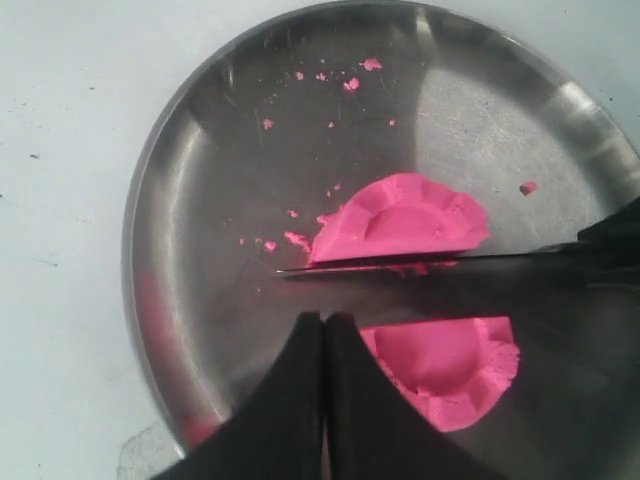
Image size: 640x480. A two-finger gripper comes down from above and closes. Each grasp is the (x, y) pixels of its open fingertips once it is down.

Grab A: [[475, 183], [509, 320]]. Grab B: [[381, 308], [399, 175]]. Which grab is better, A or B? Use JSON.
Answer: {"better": "B", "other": "misses"}

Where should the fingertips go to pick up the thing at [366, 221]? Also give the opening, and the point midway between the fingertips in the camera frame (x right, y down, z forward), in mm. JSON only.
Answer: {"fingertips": [[344, 186], [440, 292]], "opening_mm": 61, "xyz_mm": [31, 9, 212]}

